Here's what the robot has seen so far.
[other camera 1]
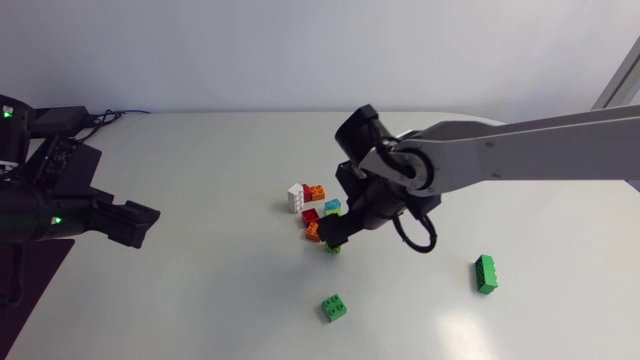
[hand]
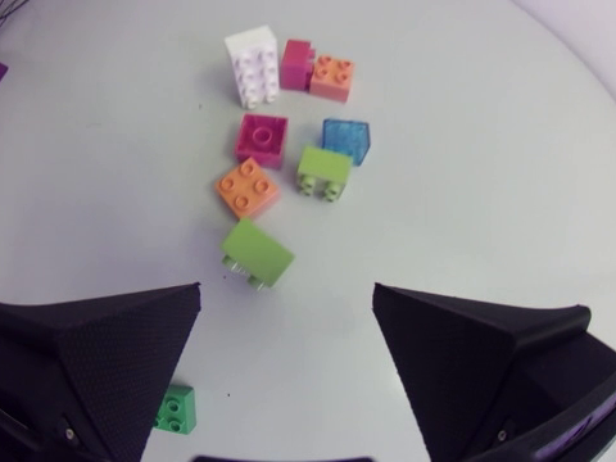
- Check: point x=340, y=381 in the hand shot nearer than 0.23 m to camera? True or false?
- True.
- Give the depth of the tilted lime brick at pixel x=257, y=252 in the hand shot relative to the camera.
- 0.132 m.
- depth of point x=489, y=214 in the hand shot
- 0.210 m.
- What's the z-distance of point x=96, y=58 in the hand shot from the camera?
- 0.227 m.
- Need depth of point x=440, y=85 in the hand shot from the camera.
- 0.233 m.
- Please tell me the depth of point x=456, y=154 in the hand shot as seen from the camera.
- 0.218 m.
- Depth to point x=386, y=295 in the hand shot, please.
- 0.111 m.
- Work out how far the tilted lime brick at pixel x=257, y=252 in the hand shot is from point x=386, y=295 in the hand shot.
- 0.060 m.
